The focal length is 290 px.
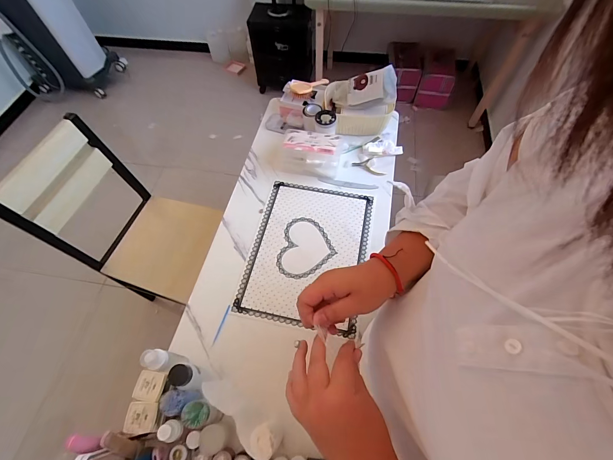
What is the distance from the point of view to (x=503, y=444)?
188 millimetres

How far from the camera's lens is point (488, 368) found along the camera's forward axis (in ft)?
0.66

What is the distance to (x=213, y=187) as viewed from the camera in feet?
5.83

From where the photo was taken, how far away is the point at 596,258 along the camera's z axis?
0.18 meters

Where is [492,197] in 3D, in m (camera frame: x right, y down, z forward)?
(0.167, -0.030, 0.264)

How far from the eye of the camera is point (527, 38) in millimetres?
1473

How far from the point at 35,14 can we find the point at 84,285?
167.4 cm

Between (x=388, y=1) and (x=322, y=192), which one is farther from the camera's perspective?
(x=388, y=1)

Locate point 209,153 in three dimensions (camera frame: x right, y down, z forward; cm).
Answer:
(-68.5, -54.1, 208.4)

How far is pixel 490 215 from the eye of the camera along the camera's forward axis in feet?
0.84

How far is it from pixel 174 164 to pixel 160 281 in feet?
4.41

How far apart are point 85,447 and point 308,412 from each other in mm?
371

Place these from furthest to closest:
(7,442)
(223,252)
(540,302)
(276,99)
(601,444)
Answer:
(7,442) > (276,99) > (223,252) > (540,302) > (601,444)

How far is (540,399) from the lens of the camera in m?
0.18

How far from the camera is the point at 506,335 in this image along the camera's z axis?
0.20 meters

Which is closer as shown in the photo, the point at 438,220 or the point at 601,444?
the point at 601,444

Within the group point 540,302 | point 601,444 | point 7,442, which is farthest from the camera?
point 7,442

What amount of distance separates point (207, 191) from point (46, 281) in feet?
3.47

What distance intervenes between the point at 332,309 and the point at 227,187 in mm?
1574

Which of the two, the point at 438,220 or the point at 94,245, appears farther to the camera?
the point at 94,245

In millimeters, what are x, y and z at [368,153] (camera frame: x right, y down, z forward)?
(185, -227, 877)

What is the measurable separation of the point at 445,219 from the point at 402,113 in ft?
6.09

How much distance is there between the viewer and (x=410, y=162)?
180.6 cm
